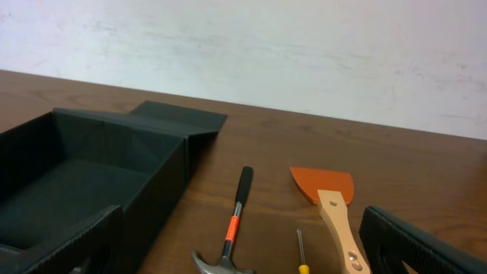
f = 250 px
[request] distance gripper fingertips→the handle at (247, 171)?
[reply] 0.295 meters
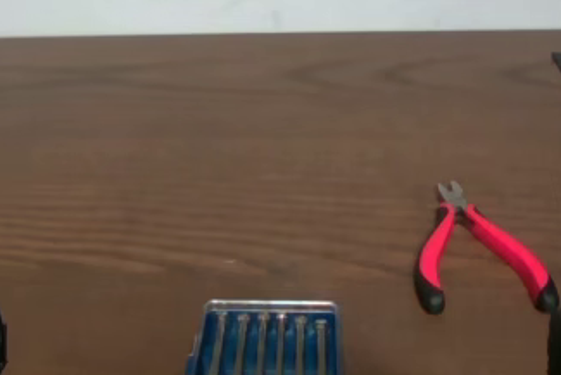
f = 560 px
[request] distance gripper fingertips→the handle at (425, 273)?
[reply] 0.227 meters
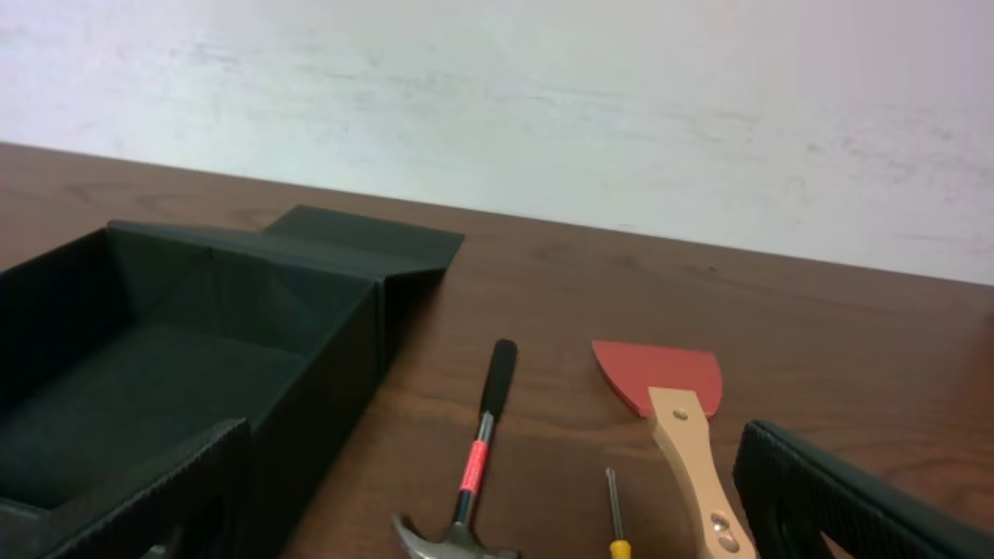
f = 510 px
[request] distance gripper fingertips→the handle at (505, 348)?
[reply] 0.297 meters
